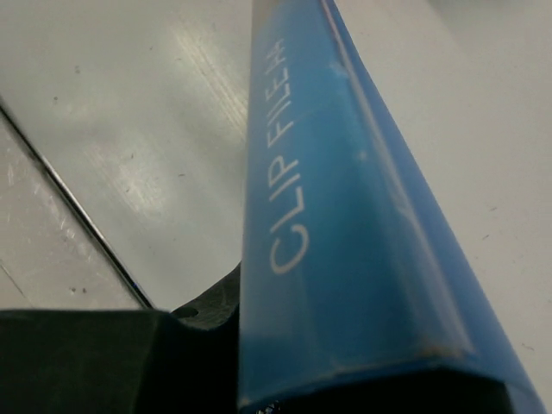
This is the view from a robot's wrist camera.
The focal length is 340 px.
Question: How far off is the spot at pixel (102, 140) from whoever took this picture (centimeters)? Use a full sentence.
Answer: The spot at pixel (102, 140) lies at roughly 37.6 cm from the camera.

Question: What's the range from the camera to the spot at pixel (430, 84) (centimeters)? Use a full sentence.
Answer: The spot at pixel (430, 84) is at a depth of 41.8 cm.

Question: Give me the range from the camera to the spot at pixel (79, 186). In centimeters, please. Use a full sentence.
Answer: From where the picture was taken, the spot at pixel (79, 186) is about 37.2 cm away.

